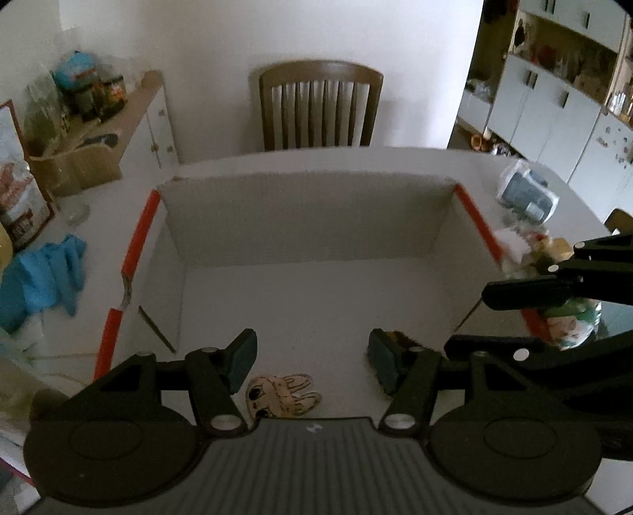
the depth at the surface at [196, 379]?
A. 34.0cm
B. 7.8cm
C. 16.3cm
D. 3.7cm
B
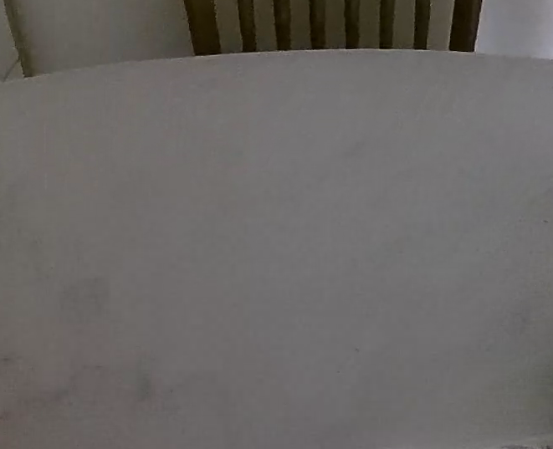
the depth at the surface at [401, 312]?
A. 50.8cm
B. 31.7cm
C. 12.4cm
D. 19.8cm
D
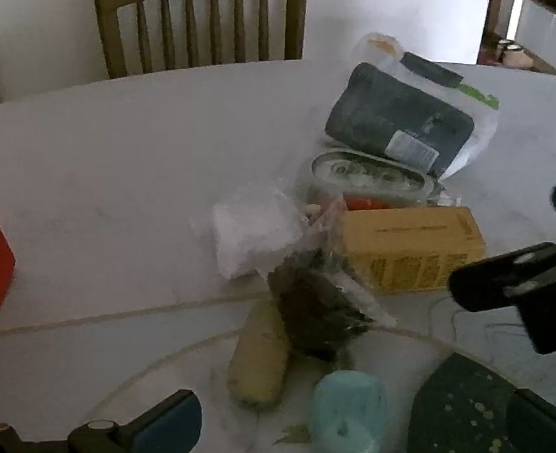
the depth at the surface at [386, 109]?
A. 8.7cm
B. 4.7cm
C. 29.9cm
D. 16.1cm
C
